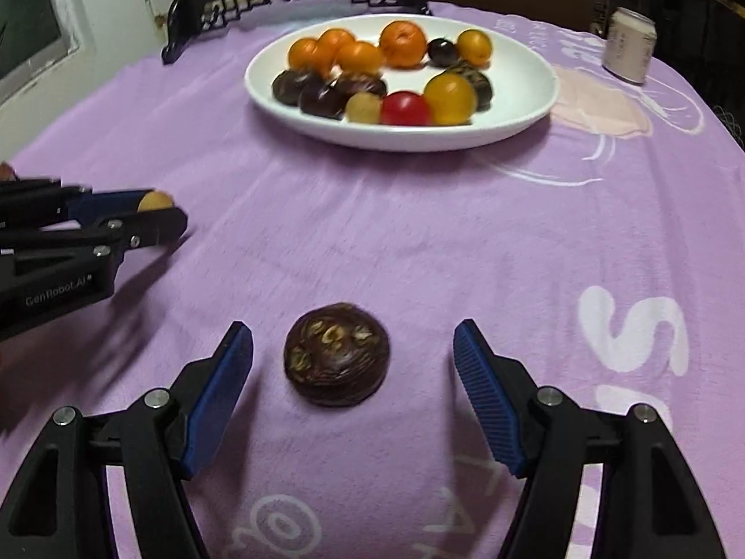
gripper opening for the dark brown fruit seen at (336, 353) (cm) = 4
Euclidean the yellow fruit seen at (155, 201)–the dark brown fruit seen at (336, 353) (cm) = 13
